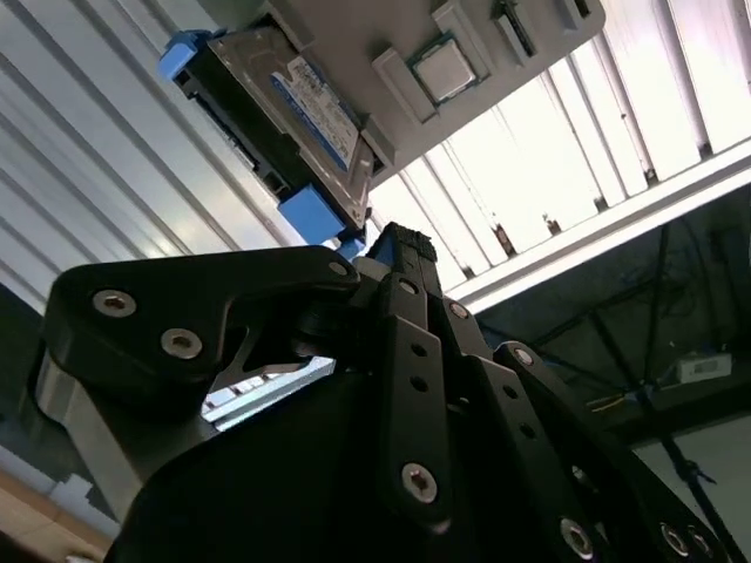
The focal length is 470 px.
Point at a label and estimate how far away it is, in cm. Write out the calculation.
Position in the image: (306, 93)
Edges: (288, 68), (353, 152)
Apparent size = √((353 − 288)² + (152 − 68)²) = 106 px
True size ≈ 5.7 cm
Depth = focal length × true size ÷ apparent size = 470 × 5.7 ÷ 106 = 25.3 cm
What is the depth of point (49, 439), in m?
0.09
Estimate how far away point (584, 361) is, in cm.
149.5
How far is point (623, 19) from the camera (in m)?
0.30
